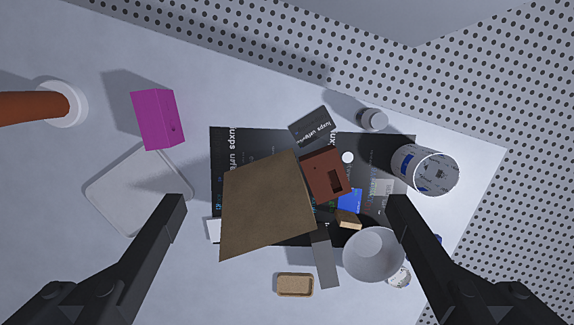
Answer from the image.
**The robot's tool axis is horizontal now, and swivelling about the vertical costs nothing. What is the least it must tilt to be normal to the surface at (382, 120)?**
90°

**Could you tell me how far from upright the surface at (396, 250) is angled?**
37°

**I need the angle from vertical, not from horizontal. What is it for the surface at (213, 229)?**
90°

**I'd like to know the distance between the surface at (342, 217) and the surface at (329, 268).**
4 inches

